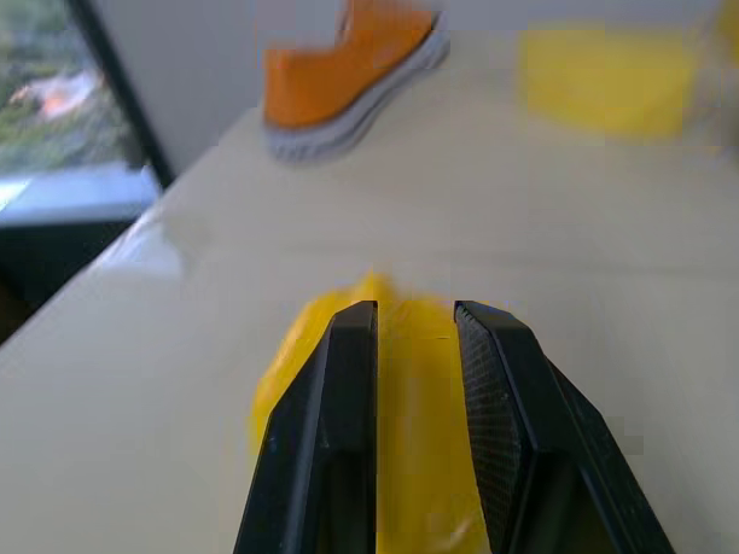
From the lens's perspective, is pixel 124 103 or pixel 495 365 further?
pixel 124 103

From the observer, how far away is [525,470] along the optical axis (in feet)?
0.199

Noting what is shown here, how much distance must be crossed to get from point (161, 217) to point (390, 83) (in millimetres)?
205

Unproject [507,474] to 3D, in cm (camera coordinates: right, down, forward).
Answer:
(1.9, 2.7, 6.5)

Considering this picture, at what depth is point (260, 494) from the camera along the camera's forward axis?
0.190ft

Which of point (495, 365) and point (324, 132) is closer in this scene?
point (495, 365)

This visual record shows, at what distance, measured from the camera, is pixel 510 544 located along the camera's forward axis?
0.066 m

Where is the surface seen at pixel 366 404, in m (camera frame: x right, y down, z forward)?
(0.000, 0.017, 0.064)

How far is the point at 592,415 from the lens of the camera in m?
0.065

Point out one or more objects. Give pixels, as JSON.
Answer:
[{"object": "bright yellow ridged toy starfruit", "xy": [414, 476]}]

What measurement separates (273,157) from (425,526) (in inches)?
11.81

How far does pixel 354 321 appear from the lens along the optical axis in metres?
0.081

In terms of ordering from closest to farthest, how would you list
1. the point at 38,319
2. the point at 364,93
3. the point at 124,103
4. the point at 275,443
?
the point at 275,443
the point at 38,319
the point at 364,93
the point at 124,103

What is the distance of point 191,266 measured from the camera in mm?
269

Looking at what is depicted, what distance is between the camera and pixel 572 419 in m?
0.063

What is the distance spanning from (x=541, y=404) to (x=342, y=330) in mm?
32

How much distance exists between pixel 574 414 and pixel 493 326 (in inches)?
0.77

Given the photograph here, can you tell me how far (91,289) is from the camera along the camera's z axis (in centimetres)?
26.8
